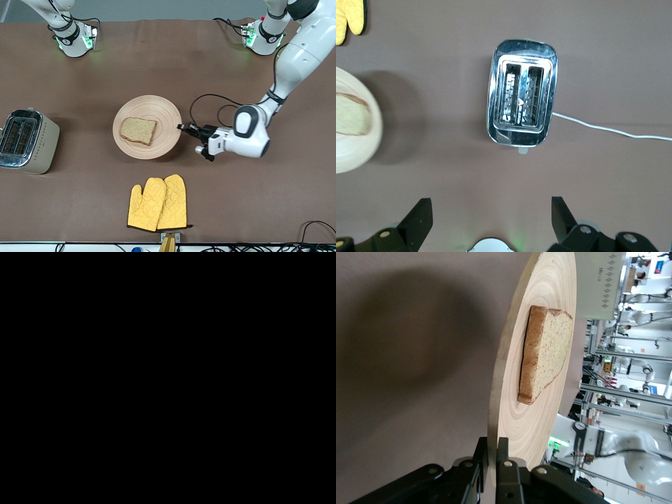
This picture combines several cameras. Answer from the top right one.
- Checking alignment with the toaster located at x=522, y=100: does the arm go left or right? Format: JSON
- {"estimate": "right"}
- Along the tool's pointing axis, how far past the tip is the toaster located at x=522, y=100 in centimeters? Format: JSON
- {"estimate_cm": 32}
